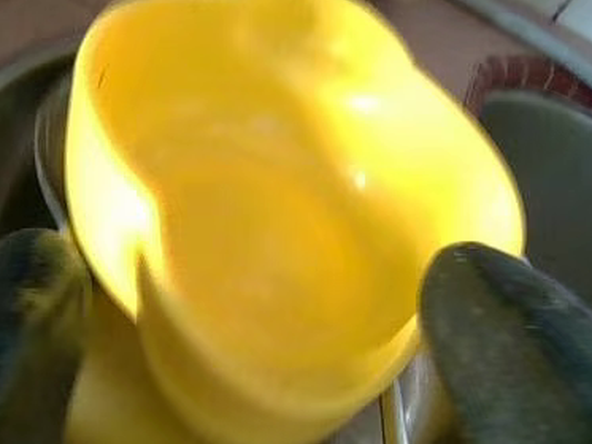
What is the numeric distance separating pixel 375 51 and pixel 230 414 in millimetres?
117

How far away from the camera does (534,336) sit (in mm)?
79

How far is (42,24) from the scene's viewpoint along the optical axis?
229 mm

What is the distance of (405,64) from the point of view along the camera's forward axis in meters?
0.188

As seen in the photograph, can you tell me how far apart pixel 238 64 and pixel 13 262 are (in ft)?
0.391

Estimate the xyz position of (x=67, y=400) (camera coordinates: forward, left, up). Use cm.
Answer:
(8.1, 3.0, -2.4)

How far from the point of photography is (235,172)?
188mm

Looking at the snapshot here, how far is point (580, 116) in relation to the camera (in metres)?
0.405

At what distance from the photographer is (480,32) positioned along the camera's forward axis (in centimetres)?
39.6

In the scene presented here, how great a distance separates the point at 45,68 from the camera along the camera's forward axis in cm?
16.0

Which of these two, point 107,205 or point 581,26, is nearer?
point 107,205

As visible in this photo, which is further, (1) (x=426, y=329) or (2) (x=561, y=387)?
(1) (x=426, y=329)

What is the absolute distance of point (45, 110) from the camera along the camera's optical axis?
6.15 inches

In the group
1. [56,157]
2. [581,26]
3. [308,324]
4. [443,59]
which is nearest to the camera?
[56,157]

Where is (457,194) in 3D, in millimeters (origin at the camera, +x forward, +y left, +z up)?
(170, -41, 7)

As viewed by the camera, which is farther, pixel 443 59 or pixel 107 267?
pixel 443 59

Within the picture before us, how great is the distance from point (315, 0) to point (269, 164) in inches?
2.01

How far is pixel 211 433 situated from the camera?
13.2 cm

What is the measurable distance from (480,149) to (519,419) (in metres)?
0.104

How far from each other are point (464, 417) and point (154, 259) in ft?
0.185

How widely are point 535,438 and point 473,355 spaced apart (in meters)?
0.016

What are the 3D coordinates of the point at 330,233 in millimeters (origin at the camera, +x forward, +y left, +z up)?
(189, -10, -4)

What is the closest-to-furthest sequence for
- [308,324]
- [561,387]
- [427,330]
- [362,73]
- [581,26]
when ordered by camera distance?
[561,387] < [427,330] < [308,324] < [362,73] < [581,26]
